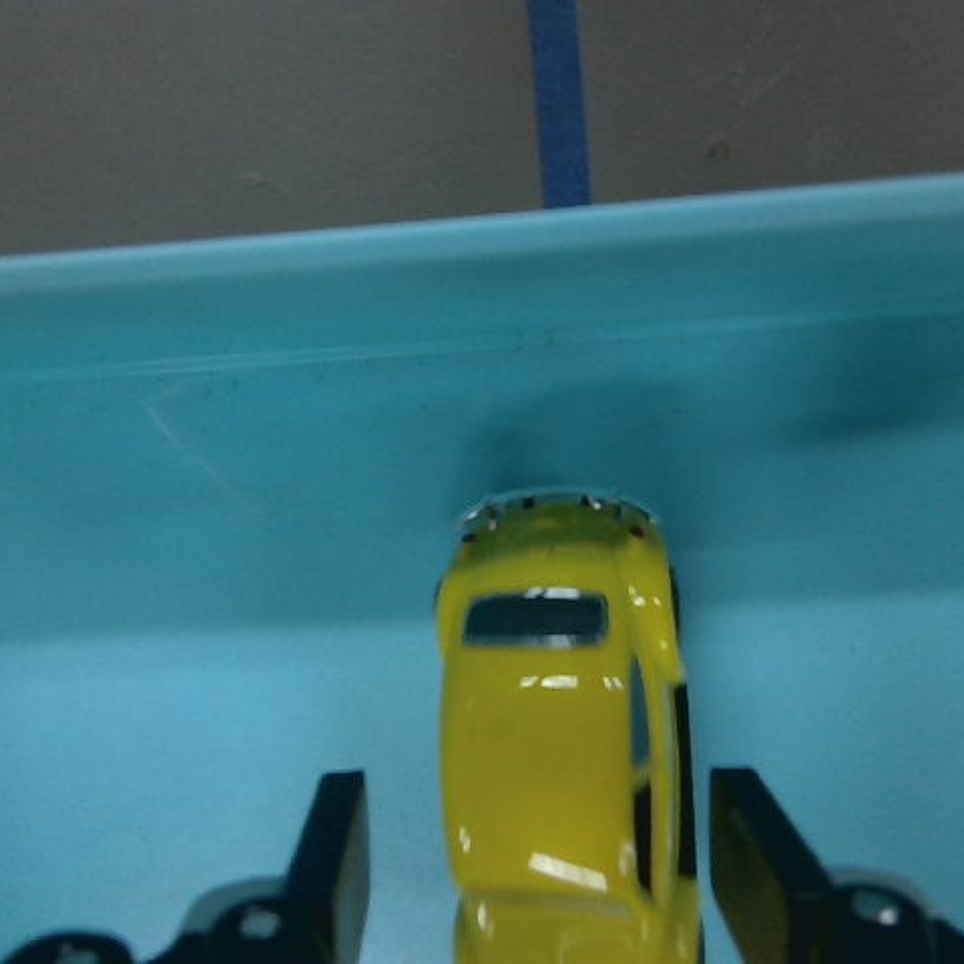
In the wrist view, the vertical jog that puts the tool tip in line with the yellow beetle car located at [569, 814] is 0.3 centimetres up.
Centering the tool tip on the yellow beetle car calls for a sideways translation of 0.5 centimetres to the right.
